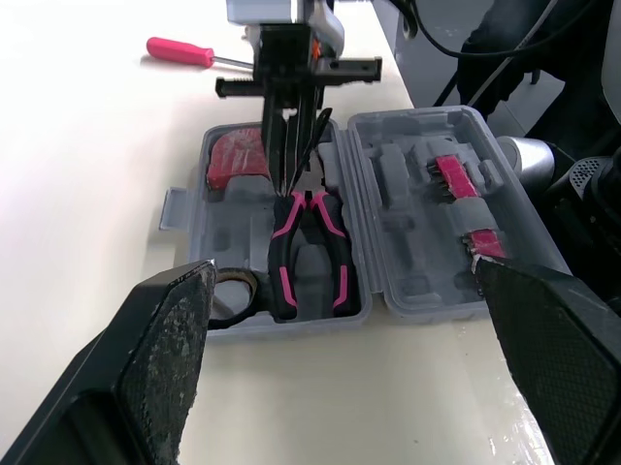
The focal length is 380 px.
(1) In three-dimensional space, how far apart are point column 543, row 297 and the pliers near column 336, row 246? A rough figure will do. Tell me briefly.
Solution: roughly 0.18 meters
(2) Distance of the pliers near column 336, row 246 from the lens? A rough figure will do. Tell me briefly.
Solution: About 0.25 meters.
(3) From the camera, how far is point column 245, row 200? A rough figure will do. Answer in a sentence.
Solution: The depth is 0.29 meters.
(4) Of the tape roll near column 234, row 292 and the red tape measure near column 238, row 160, which has the smaller depth? Answer in a sentence.
Solution: It's the tape roll.
(5) If I'm looking through this camera, how far away is point column 383, row 206? A rough figure will do. Tell me briefly.
Solution: 0.28 meters.
(6) what is distance of point column 543, row 297 to the camera
A rough figure will do. Tell me briefly.
Solution: Maybe 0.07 meters.
(7) If I'm looking through this camera, how far away is point column 278, row 425? A rough figure will do. Answer in a sentence.
Solution: I'd estimate 0.21 meters.
